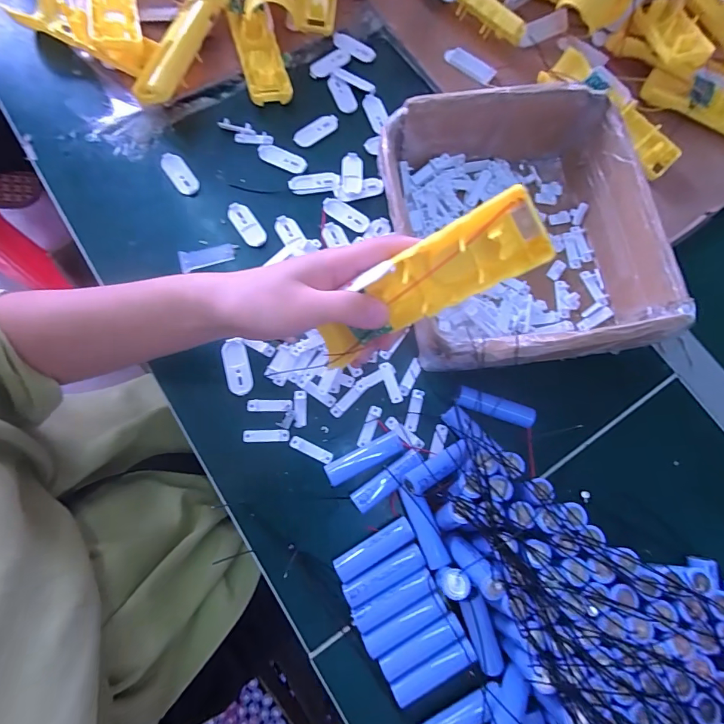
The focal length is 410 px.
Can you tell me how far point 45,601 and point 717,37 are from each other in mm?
780

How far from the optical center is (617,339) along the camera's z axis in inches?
11.79

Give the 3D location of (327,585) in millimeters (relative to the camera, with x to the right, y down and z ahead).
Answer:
(-28, 176, 323)

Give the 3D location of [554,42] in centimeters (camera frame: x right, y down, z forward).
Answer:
(22.6, -37.4, 48.0)

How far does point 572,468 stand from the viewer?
0.35m

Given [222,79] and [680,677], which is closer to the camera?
[680,677]

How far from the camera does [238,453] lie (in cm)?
34.3

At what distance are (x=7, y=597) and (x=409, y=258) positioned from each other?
28.8cm

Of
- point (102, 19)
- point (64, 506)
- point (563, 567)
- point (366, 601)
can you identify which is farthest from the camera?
point (102, 19)

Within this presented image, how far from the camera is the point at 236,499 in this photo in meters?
0.33

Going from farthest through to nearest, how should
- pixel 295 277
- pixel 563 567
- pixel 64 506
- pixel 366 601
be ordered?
pixel 64 506
pixel 366 601
pixel 563 567
pixel 295 277

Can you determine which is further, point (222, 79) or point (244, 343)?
point (222, 79)

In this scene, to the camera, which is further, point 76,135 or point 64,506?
point 76,135

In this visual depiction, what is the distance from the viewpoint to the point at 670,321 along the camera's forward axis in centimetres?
30.2

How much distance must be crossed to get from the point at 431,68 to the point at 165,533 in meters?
0.57

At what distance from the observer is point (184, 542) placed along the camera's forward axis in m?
0.40

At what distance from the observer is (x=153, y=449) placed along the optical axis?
420mm

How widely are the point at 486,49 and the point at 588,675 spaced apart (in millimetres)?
590

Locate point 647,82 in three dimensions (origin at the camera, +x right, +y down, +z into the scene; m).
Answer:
(0.319, -0.313, 0.458)

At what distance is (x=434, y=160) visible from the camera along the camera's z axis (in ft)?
1.24

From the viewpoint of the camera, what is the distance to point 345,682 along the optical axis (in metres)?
0.31

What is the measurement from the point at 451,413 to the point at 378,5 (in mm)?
467

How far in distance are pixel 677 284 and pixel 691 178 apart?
0.674 ft
